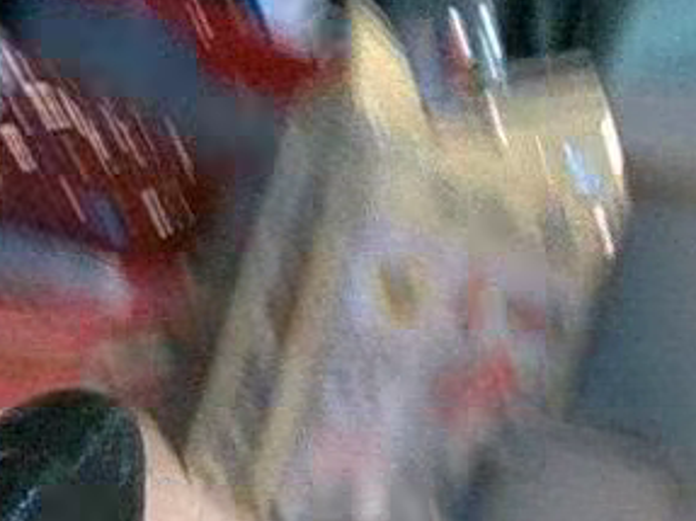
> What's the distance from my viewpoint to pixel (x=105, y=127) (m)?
0.433
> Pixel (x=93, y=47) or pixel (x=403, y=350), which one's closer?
pixel (x=403, y=350)
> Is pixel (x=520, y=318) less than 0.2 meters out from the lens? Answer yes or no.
No.
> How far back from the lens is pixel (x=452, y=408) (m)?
0.443
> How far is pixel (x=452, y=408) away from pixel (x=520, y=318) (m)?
0.052
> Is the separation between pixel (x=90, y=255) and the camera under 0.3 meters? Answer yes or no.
No.
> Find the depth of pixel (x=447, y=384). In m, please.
0.438
